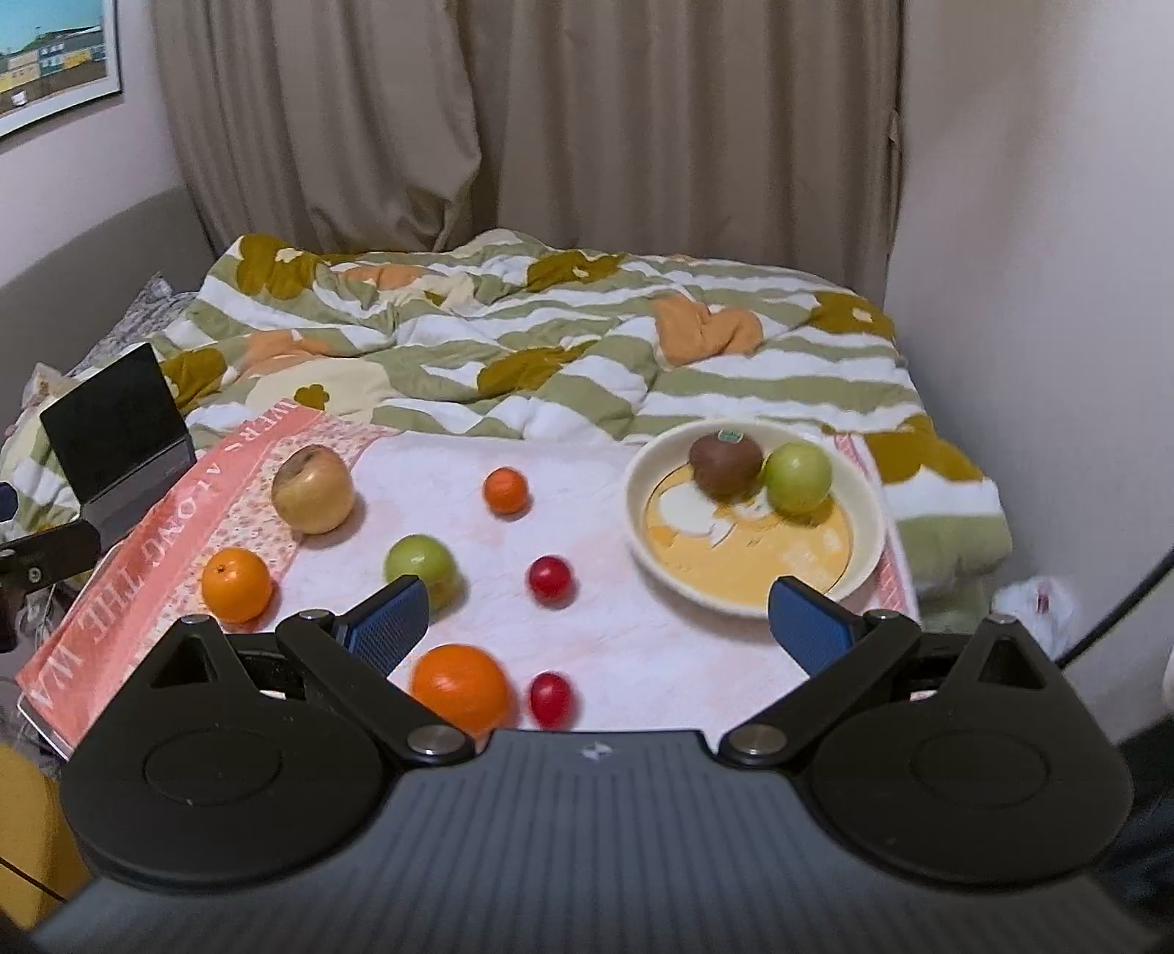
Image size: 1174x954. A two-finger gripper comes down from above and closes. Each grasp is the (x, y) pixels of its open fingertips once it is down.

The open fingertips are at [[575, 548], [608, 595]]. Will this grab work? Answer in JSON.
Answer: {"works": false, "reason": "misses"}

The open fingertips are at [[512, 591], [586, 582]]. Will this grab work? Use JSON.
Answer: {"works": true}

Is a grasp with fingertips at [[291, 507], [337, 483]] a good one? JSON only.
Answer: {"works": false, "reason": "too_narrow"}

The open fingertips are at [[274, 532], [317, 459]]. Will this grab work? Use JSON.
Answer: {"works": true}

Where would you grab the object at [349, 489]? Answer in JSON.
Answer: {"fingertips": [[267, 519], [361, 472]]}

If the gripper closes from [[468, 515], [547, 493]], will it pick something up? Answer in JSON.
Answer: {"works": true}

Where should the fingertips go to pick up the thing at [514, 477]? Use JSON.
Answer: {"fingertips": [[461, 499], [555, 502]]}

